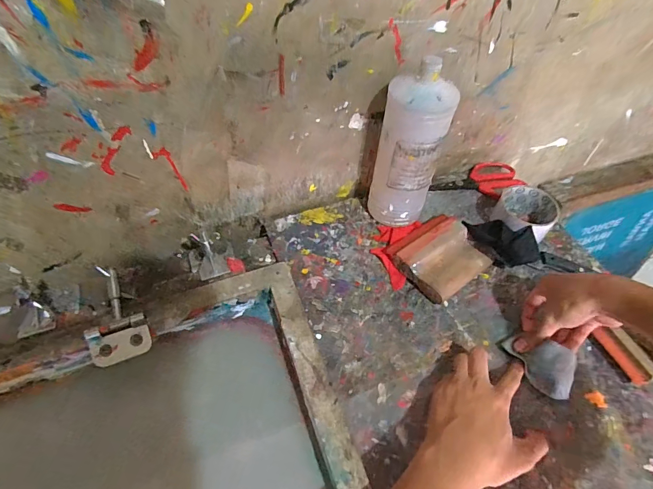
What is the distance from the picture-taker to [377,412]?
16.75 inches

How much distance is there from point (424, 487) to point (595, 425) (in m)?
0.240

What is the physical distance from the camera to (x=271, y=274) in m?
0.489

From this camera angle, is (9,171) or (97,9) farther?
(9,171)

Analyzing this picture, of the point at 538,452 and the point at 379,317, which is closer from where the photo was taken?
the point at 538,452

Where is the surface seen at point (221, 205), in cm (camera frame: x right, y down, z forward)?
(-14.8, -5.5, 54.7)

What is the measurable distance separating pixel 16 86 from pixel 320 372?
39.1 centimetres

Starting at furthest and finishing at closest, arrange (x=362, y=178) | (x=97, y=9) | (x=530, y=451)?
(x=362, y=178)
(x=530, y=451)
(x=97, y=9)

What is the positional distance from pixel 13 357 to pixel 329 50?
481 mm

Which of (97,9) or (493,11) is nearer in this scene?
(97,9)

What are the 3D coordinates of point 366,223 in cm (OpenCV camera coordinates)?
(6.1, -3.2, 58.9)

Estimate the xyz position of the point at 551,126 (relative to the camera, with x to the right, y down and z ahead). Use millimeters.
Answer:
(390, -205, 674)

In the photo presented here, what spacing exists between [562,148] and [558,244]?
0.258 metres

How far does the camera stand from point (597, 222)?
83.8 centimetres

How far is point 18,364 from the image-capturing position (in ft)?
1.382

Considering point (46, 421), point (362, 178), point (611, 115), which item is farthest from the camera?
point (611, 115)

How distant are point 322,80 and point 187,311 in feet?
1.030

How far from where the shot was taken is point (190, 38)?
0.370 m

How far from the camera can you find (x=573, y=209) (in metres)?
0.769

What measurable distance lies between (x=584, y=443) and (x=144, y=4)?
60.8 cm

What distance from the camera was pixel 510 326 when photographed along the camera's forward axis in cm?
49.8

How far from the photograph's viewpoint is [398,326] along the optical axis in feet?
1.610

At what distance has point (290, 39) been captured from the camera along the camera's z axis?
405 mm
